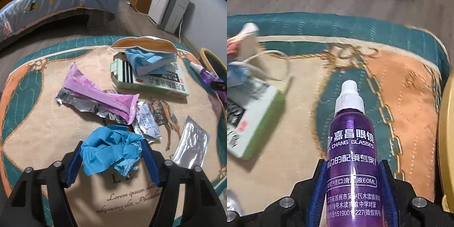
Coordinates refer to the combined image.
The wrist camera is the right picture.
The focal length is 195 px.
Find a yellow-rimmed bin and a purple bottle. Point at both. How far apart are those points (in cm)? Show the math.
Yellow-rimmed bin: pixel (447, 115), depth: about 13.9 cm
Purple bottle: pixel (354, 175), depth: about 9.5 cm
Offset in the image plane: about 7.9 cm
Depth offset = 13.9 - 9.5 = 4.4 cm
Distance = sqrt(offset in the image plane^2 + depth offset^2) = sqrt(7.9^2 + 4.4^2) = 9.0 cm
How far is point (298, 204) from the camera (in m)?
0.075
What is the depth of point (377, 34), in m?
0.182
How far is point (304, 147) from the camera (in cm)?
15.7
